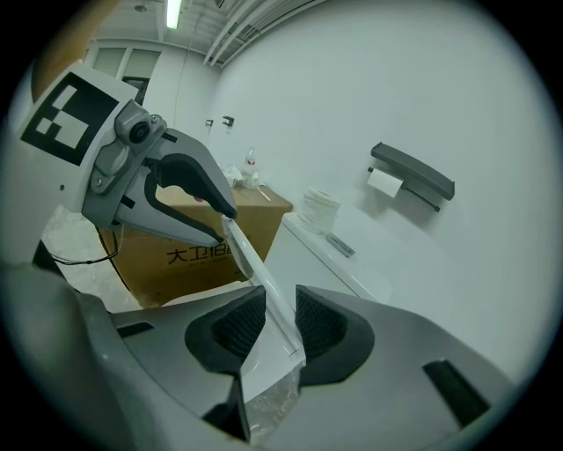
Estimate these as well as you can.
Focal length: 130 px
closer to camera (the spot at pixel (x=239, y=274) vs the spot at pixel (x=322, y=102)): spot at pixel (x=322, y=102)
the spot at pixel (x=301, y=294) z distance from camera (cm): 10
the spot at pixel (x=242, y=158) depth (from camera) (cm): 111
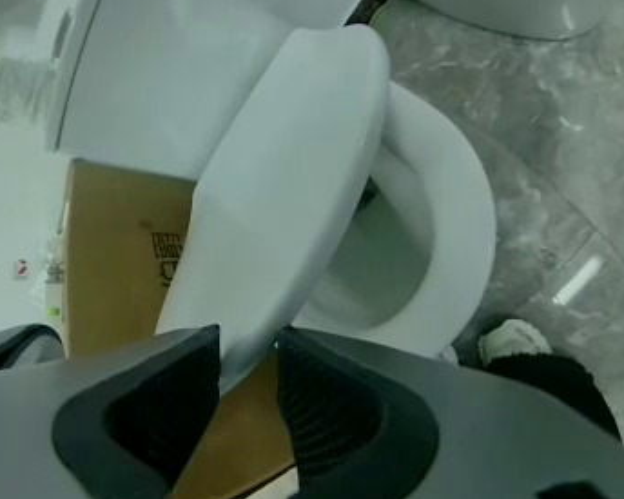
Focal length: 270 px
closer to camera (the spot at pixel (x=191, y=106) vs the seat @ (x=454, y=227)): seat @ (x=454, y=227)
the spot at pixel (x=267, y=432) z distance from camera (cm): 46
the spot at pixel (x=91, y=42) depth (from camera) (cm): 21
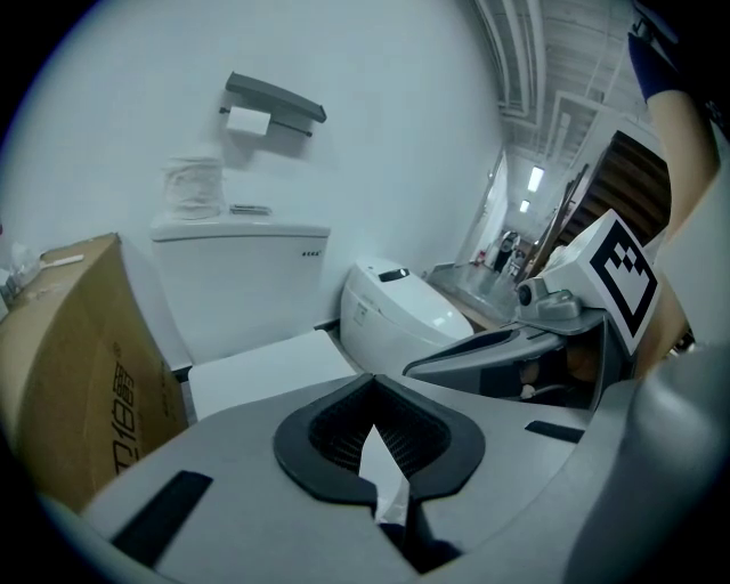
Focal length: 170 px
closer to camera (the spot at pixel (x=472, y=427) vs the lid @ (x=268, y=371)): spot at pixel (x=472, y=427)
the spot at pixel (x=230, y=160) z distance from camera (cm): 33
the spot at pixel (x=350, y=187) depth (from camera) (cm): 65
